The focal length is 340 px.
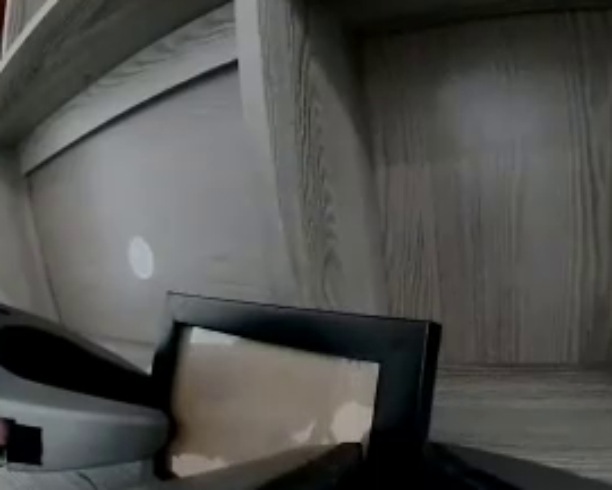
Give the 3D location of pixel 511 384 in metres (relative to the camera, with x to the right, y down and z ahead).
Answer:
(0.146, 0.102, 0.206)

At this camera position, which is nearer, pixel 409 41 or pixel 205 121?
pixel 409 41

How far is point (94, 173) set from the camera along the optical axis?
0.444 meters

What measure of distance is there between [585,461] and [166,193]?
42.7cm

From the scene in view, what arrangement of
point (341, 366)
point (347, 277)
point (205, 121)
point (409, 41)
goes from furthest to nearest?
point (205, 121), point (409, 41), point (347, 277), point (341, 366)

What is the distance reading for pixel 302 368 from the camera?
124 mm

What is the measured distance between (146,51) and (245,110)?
10.84 inches

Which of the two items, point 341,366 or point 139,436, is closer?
point 341,366

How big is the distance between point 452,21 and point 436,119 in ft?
0.238

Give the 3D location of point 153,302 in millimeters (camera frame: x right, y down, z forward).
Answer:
(-194, 69, 426)

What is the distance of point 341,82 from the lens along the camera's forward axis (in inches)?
8.24

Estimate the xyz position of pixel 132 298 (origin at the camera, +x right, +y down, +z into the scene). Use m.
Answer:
(-0.232, 0.067, 0.448)

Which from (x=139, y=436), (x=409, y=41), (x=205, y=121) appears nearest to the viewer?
(x=139, y=436)

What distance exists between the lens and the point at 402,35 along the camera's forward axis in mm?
229

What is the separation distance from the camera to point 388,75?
241mm

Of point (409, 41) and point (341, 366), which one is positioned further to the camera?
point (409, 41)

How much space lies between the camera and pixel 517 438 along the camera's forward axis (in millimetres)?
152

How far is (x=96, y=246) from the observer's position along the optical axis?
0.473 meters

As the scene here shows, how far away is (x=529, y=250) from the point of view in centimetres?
21.1

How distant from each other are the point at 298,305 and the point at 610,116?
0.770ft

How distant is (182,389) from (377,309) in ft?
0.479

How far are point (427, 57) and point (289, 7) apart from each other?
12.0cm

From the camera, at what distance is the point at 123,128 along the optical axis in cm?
39.6
